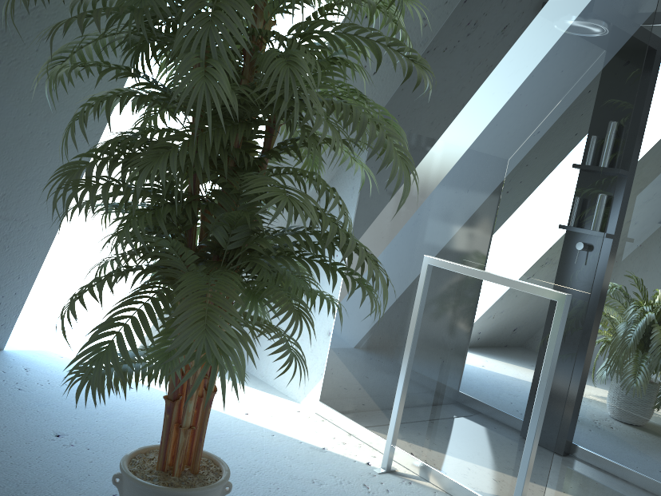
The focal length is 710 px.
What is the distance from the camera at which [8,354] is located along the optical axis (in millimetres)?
3327

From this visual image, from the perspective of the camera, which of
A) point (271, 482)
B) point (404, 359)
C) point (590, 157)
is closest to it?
point (590, 157)

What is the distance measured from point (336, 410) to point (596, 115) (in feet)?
5.53

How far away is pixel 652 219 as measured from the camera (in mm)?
3157

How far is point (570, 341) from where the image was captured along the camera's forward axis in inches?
91.1

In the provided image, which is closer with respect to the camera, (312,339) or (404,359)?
(404,359)

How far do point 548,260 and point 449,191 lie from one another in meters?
0.54

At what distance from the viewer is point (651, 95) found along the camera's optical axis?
319 cm

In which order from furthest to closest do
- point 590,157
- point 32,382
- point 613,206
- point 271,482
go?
point 613,206
point 32,382
point 271,482
point 590,157

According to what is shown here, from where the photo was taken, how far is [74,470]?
229 cm

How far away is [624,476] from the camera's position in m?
3.14

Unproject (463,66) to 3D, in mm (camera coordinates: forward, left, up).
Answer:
(2781, -523, 712)

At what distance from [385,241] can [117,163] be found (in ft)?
5.38

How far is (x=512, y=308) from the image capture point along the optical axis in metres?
2.50

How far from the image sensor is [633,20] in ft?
7.37

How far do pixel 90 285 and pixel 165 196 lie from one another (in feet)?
1.07

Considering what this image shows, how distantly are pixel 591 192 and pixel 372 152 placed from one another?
1104 mm

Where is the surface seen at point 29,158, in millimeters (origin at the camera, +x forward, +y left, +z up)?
(2615, 1091, 324)

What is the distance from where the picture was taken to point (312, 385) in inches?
131

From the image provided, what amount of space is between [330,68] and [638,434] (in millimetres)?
2289

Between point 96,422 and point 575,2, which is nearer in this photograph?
point 575,2

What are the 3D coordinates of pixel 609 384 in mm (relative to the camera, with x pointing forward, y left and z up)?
(3242, -1297, -635)
